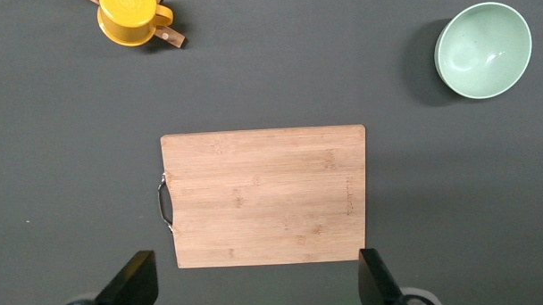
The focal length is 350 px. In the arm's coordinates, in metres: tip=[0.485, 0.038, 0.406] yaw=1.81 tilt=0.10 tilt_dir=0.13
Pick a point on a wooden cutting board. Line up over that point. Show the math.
Wooden cutting board: pixel (263, 197)
Where the gripper would land: (276, 133)
Gap right in the picture ~ -0.026 m
Gap up in the picture ~ -0.109 m
Picture right, in the arm's axes = (cos(yaw), sin(yaw)) = (cos(1.81), sin(1.81)) = (-0.237, 0.972)
Picture up, in the arm's axes = (-sin(yaw), cos(yaw)) = (-0.972, -0.237)
Move = gap right * picture right + gap up * picture up = -0.026 * (-0.237, 0.972) + (-0.109) * (-0.972, -0.237) = (0.112, 0.001) m
Target = tip + move = (0.485, 0.038) + (0.112, 0.001) = (0.597, 0.039) m
Length of the move = sqrt(0.112**2 + 0.001**2) = 0.112 m
Lined up already (within 0.02 m)? 0.112 >= 0.02, so no
